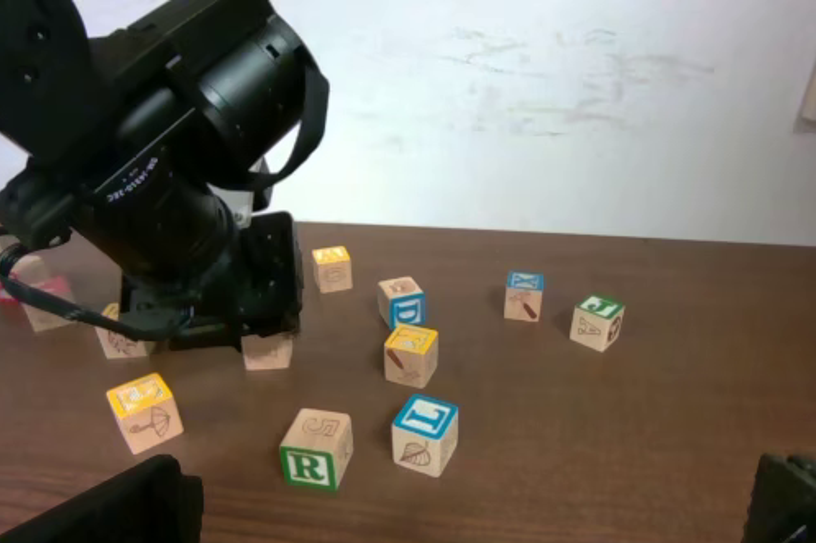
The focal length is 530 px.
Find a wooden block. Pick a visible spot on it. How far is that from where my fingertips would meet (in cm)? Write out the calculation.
Where the fingertips would meet: at (445, 488), depth ≈ 9.5 cm
Wooden block: at (143, 404), depth ≈ 31.1 cm
Ahead = object depth − fingertip depth = 31.1 − 9.5 = 21.6 cm
Right of the fingertips ≈ -17.8 cm
Down from the fingertips ≈ 3.0 cm
Straight-line distance = √(ahead² + right² + down²) = √(21.6² + (-17.8)² + 3.0²) = 28.1 cm
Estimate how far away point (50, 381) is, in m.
0.373
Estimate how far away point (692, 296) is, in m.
0.505
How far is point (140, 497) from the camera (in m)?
0.077
